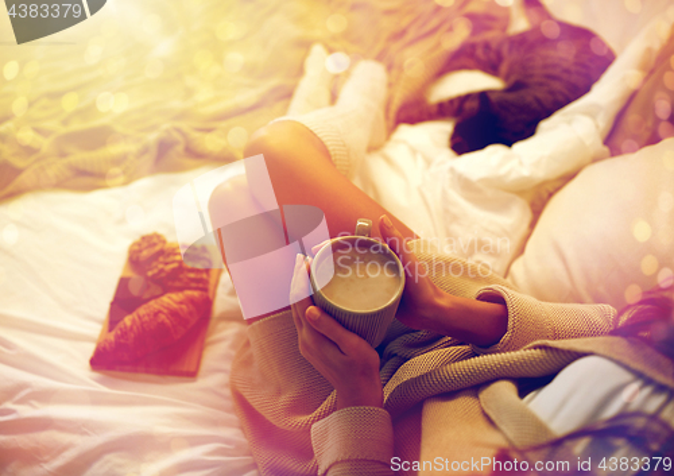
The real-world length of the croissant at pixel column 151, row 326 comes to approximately 0.165 metres.
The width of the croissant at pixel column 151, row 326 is 0.057 metres.
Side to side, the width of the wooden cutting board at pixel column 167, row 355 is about 0.137 metres.
